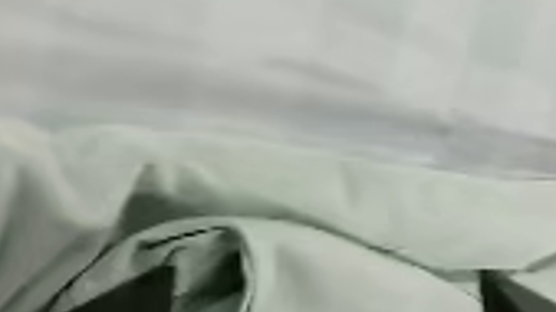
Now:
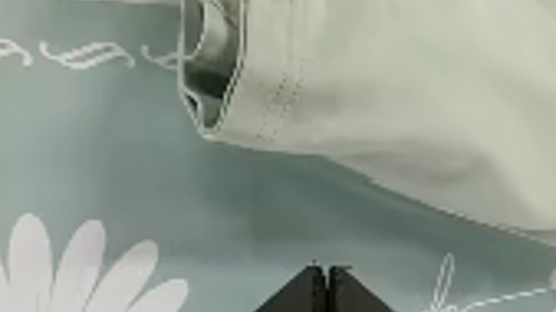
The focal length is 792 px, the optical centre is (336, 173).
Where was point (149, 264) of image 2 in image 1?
out of view
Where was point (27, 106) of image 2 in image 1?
out of view
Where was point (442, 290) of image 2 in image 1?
out of view
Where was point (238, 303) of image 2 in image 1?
out of view
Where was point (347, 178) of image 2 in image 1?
out of view
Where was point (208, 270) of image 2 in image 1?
out of view
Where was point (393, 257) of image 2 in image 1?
out of view
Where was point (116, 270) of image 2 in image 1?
out of view
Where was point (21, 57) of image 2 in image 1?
out of view
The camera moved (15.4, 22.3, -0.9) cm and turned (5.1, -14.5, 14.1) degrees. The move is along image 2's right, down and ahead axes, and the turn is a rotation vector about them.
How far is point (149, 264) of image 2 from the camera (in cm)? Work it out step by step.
Match in image 1: out of view, so can't triangulate
Estimated depth ~ 28.1 cm
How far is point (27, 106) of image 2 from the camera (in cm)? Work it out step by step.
Match in image 1: out of view, so can't triangulate
Estimated depth ~ 25.6 cm
